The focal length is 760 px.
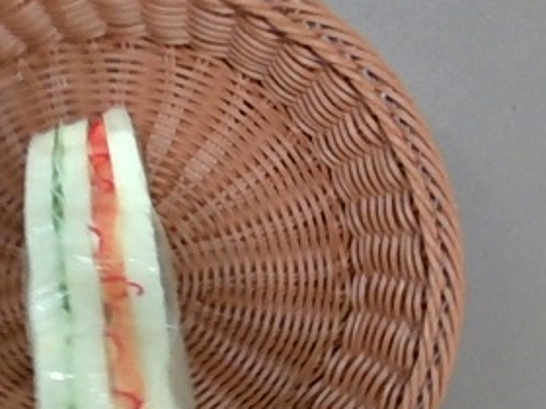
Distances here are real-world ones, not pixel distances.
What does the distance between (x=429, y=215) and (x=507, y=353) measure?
0.119 m

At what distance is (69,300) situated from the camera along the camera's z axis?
0.269m

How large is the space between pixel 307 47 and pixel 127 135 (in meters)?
0.080

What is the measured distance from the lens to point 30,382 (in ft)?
1.147

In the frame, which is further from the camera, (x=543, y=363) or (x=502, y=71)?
(x=543, y=363)

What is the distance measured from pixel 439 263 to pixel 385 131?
58mm

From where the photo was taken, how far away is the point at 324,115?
1.093 feet

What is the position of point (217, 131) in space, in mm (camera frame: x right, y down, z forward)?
(-26, -33, 342)

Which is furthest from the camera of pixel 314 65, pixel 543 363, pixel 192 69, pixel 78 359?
pixel 543 363

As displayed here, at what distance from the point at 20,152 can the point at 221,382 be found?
145mm

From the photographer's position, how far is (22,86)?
0.332 metres

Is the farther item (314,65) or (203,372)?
(203,372)

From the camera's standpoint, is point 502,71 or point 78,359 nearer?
point 78,359

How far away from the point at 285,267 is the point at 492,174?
0.358ft

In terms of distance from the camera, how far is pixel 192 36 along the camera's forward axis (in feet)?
1.081

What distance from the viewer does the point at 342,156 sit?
1.125 feet

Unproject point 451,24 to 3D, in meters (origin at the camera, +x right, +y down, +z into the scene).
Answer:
(0.080, -0.083, 0.364)

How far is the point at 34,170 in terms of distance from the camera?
0.300 metres

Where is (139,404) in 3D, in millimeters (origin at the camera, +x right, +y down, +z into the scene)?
(-47, 70, 261)

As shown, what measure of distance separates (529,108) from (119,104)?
0.192m

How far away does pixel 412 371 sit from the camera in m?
0.329

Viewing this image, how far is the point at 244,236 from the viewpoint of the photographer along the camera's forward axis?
0.351 m

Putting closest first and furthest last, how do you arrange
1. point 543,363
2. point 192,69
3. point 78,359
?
1. point 78,359
2. point 192,69
3. point 543,363
